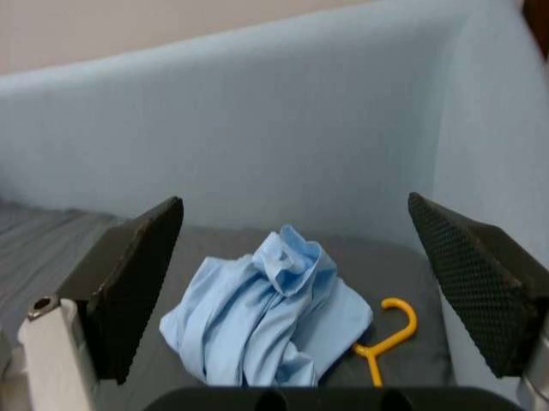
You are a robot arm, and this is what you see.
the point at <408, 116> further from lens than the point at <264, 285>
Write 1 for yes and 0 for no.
1
